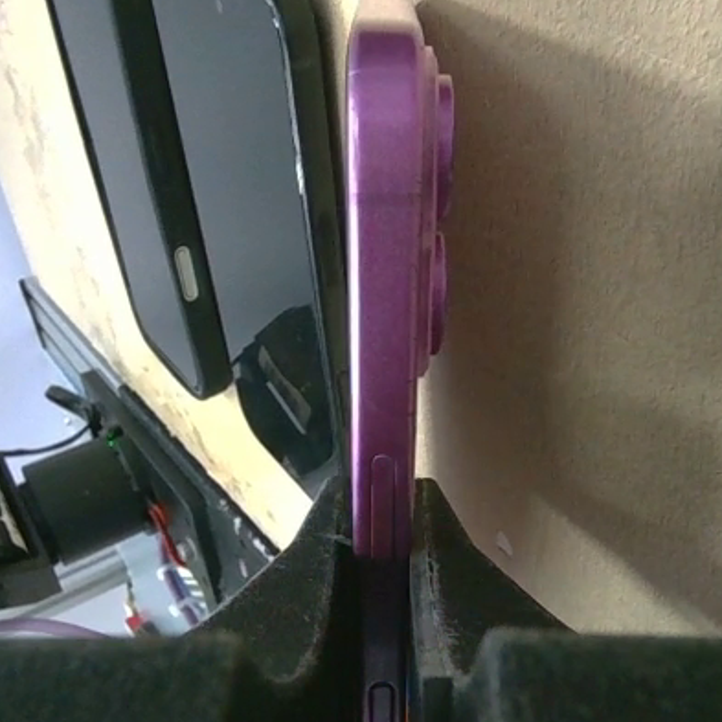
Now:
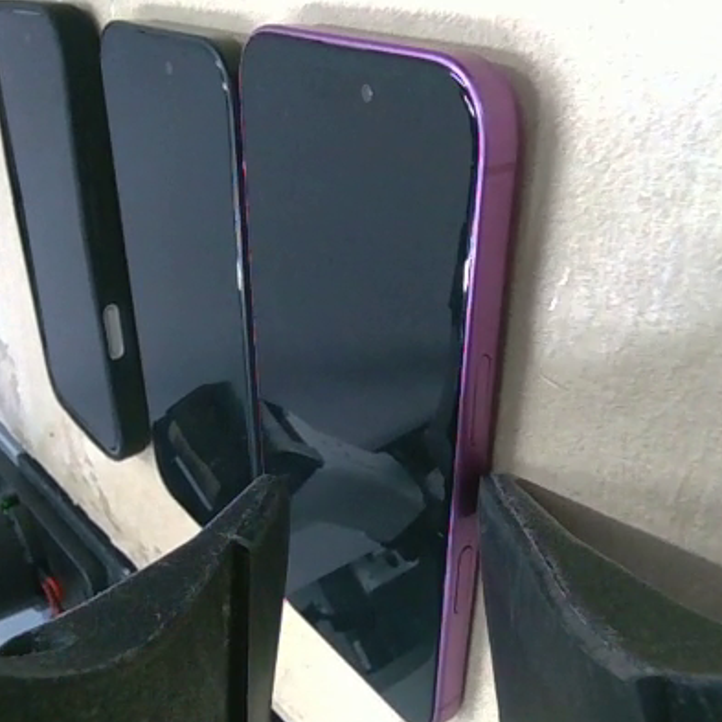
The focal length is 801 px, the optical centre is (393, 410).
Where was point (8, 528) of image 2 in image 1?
[114, 458]
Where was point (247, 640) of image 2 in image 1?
on the gripper
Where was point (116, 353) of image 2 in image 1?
[191, 295]
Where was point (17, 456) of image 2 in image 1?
[119, 388]
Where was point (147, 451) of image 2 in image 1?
[230, 388]
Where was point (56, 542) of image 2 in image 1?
[158, 472]
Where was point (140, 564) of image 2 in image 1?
[234, 496]
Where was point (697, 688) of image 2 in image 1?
on the gripper
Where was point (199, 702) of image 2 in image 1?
on the gripper
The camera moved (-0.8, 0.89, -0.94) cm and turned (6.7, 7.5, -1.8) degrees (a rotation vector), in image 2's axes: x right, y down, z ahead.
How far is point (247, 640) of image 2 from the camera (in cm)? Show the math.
Match in image 1: it moves with the camera, so can't triangulate
Depth ≈ 10.1 cm
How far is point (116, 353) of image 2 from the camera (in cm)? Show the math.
Match in image 1: (191, 295)
Lens distortion: small
Corrected for the turn = (191, 295) rotated by (-6.7, -7.5, 1.8) degrees = (80, 379)
Parallax in x = 80 - 116 = -36 px
Pixels from centre = 80 - 393 = -313 px
Depth = (focal length * move right - pixels from centre * move ahead) / parallax = (801 * (-0.8) - (-313) * (-0.94)) / (-36) = (-640.8 - 294.22) / (-36) = -935.02 / (-36) = 26.0 cm
